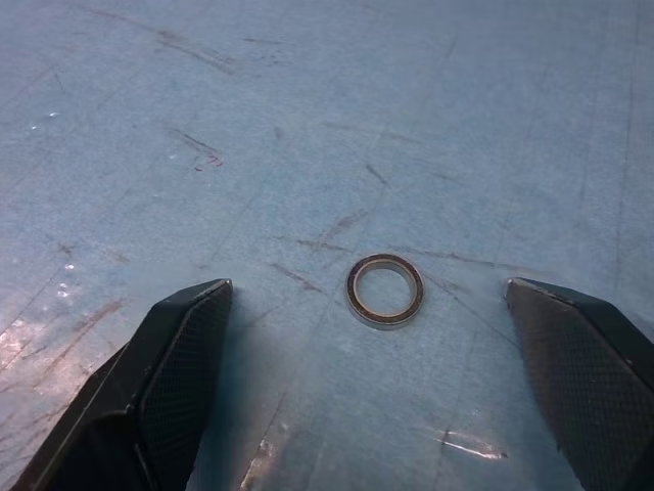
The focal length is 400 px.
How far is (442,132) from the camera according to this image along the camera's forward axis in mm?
141

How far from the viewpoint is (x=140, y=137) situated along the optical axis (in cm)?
14.2

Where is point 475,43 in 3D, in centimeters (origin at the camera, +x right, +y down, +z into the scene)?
(6.6, -8.5, 16.8)

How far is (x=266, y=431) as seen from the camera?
0.299 feet

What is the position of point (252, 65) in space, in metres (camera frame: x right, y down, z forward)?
(-0.027, -0.072, 0.162)

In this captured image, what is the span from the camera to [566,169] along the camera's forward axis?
132mm

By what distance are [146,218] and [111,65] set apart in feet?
0.273

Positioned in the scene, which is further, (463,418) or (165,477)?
(463,418)

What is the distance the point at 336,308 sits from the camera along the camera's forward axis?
0.349 ft

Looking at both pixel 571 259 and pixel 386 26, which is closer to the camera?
pixel 571 259

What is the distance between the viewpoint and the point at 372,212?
123 mm

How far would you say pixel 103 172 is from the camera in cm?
13.3

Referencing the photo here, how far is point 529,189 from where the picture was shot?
128 millimetres

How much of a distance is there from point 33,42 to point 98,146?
79 millimetres

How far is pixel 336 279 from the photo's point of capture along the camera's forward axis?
111mm

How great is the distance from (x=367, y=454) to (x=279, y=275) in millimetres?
50

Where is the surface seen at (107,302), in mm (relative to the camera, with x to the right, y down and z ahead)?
(-57, 16, 108)

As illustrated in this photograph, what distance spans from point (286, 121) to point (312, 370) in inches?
3.49

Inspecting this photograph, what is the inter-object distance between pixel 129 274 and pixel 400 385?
0.259 feet

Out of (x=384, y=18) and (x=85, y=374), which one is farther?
(x=384, y=18)

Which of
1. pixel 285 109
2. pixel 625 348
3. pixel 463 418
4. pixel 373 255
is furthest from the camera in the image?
pixel 285 109

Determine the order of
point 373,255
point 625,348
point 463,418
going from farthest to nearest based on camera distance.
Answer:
point 373,255, point 463,418, point 625,348

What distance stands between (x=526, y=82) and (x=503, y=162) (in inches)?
1.83
